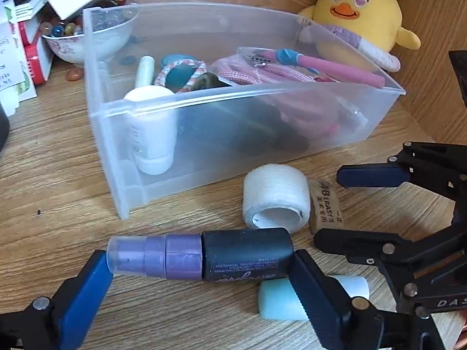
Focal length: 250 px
Q: After rotating the frame by 180°, which direction from the purple cap at [173, 255], left or right, would you look to find the white gauze roll?
A: Left
Q: To slide the white gauze roll away from the purple cap at [173, 255], which way do I push it, left or right, from the camera's view?
A: Right
